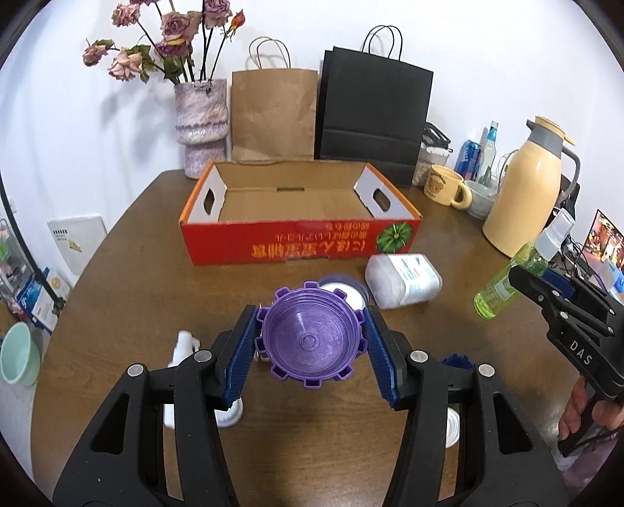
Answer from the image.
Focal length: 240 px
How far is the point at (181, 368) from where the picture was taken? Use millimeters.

Looks like 65 mm.

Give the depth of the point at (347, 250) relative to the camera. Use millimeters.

The camera is 332 mm from the point at (347, 250).

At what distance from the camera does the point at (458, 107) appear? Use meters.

Somewhere near 0.552 m.

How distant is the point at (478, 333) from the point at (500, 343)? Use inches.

The distance is about 1.7 in.

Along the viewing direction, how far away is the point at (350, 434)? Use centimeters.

Estimated at 16.0 cm.

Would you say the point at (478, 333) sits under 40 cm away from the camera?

Yep

